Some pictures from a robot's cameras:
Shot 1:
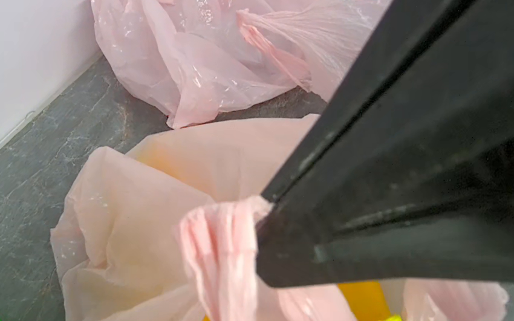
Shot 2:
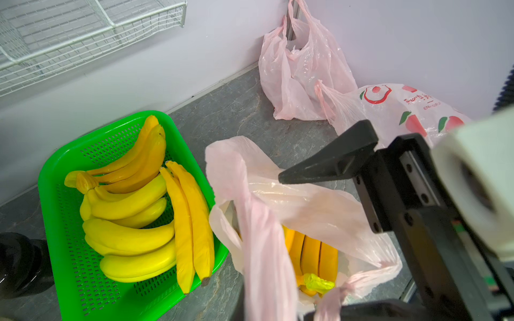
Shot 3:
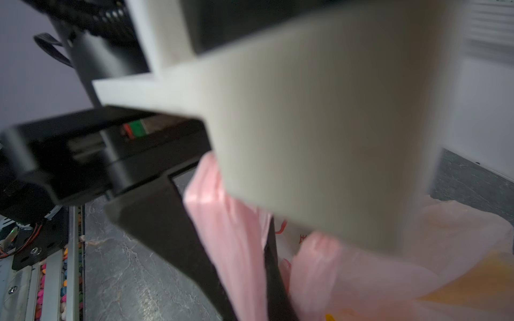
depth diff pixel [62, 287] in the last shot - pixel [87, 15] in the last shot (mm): 221
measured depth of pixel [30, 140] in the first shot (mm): 515
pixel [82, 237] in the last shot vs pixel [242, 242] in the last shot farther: pixel [82, 237] in the last shot
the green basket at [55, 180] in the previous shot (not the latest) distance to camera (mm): 360
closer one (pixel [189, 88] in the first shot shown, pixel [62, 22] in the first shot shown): pixel [189, 88] in the first shot shown
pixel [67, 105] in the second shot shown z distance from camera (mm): 404
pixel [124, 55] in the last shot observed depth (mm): 65
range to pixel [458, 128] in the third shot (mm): 394
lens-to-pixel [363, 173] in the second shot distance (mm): 135
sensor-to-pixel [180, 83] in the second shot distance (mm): 552
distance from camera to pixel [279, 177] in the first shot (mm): 89
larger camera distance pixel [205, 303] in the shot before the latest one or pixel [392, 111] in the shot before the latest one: pixel [392, 111] in the shot before the latest one
